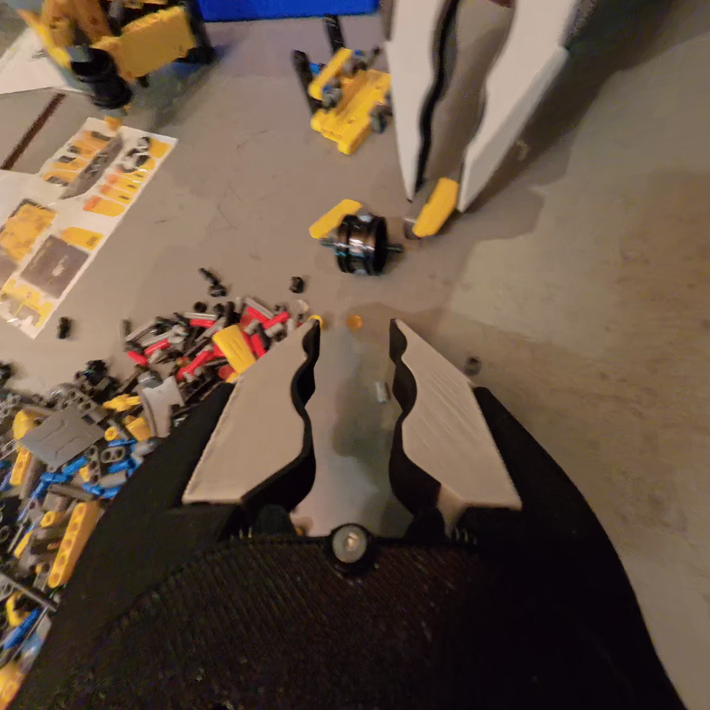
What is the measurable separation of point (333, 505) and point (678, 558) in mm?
133

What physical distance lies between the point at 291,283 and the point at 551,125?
17.7cm

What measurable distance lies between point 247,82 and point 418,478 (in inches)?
12.98

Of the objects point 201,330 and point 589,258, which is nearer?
point 589,258

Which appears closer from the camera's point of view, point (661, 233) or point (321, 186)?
point (661, 233)

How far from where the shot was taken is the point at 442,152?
0.18 m

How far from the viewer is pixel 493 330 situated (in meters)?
0.15

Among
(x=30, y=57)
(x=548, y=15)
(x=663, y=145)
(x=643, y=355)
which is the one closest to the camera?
(x=548, y=15)

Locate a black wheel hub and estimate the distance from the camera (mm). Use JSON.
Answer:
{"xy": [361, 246], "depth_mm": 152}

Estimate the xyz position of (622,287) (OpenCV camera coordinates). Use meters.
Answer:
(0.126, -0.031, 0.140)

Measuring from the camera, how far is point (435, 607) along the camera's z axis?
4.5 cm

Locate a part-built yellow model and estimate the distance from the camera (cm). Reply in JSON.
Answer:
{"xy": [115, 46], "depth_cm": 21.1}

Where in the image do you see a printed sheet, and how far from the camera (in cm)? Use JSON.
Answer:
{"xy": [77, 199], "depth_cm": 25.2}

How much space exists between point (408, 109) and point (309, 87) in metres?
0.10

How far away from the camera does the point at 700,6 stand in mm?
171

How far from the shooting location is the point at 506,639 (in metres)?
0.04

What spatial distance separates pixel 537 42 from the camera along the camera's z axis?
11.1 cm

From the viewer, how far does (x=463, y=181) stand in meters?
0.15

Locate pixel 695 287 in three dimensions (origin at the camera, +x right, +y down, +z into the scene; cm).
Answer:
(15.2, -3.0, 13.3)

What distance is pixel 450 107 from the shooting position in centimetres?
19.2
